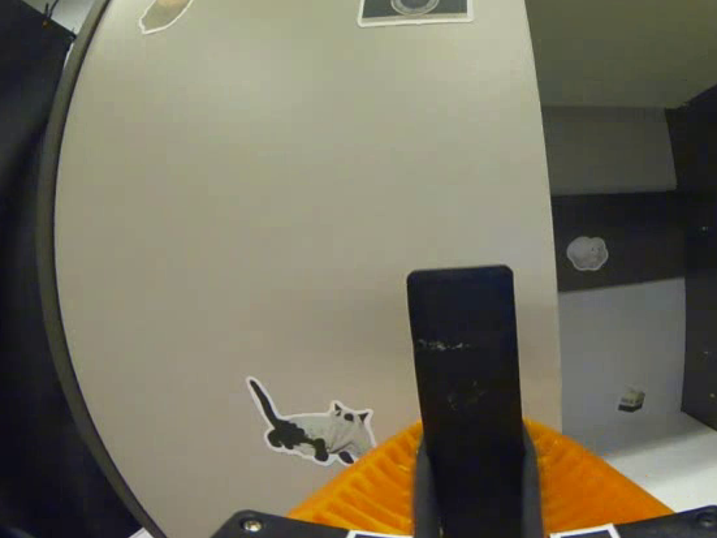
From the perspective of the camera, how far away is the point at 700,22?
0.545 feet

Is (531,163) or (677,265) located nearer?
(531,163)

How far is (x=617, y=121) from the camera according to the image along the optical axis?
38.2cm

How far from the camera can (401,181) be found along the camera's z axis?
0.155 meters

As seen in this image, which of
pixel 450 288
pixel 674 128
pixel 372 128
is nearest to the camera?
pixel 450 288

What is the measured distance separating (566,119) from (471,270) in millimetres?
396

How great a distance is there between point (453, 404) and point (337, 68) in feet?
0.499

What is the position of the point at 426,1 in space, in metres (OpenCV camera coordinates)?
(0.022, -0.135, 0.150)

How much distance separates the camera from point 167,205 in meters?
0.176

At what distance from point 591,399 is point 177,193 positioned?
1.650 feet

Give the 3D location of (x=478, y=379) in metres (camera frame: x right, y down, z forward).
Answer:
(0.032, 0.037, 0.112)

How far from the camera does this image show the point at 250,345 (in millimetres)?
171

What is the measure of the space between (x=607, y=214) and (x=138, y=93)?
45.9 cm

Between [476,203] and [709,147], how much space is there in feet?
1.193

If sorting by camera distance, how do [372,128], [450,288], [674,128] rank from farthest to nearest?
[674,128] → [372,128] → [450,288]

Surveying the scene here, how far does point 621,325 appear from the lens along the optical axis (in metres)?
0.418

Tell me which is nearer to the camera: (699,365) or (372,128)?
(372,128)

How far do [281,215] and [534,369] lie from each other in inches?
4.68

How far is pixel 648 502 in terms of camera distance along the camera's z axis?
6.6 centimetres

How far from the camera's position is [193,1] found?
17.4 cm

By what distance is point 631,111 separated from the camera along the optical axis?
374 millimetres

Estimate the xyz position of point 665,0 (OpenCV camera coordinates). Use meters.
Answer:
(0.181, -0.193, 0.155)
